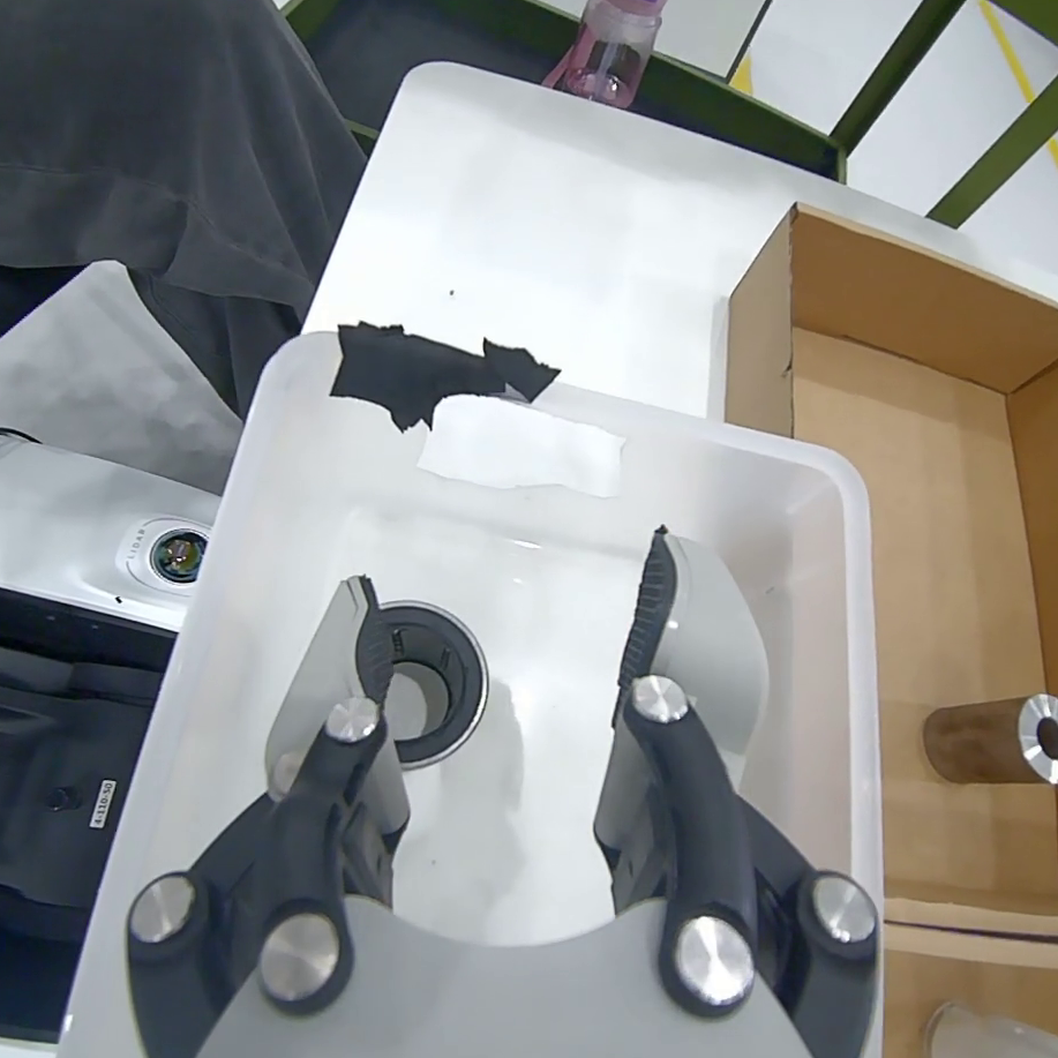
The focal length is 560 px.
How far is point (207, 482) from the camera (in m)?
0.839
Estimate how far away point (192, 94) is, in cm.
30.3
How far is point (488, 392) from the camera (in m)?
0.179
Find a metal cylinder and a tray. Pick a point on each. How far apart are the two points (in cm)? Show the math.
Metal cylinder: pixel (1005, 743), depth: about 23.1 cm
Tray: pixel (274, 396), depth: about 16.1 cm
Difference in the image plane: about 31.1 cm
Depth difference = 23.1 - 16.1 = 7.0 cm
Distance = sqrt(difference in the image plane^2 + depth difference^2) = sqrt(31.1^2 + 7.0^2) = 31.9 cm
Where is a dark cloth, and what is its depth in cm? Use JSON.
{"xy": [44, 142], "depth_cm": 30.9}
